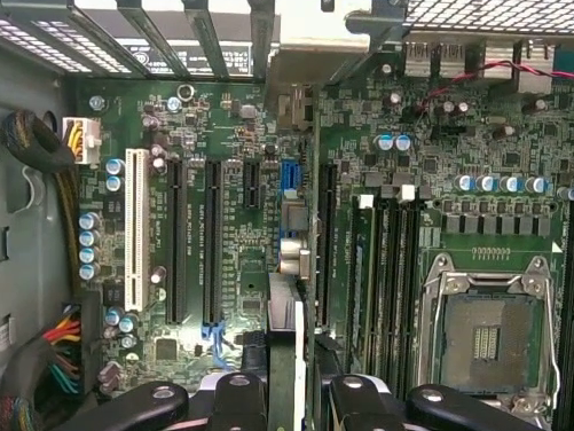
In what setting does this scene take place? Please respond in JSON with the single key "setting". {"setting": "inside an open computer case"}
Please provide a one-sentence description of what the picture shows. A black gripper holds an upright circuit board over a green motherboard with expansion slots, capacitors, colourful cables and a processor socket inside an open computer case.
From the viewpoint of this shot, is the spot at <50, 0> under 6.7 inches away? yes
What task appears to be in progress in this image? A gripper appears to be installing or removing an expansion card.
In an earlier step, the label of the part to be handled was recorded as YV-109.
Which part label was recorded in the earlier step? YV-109
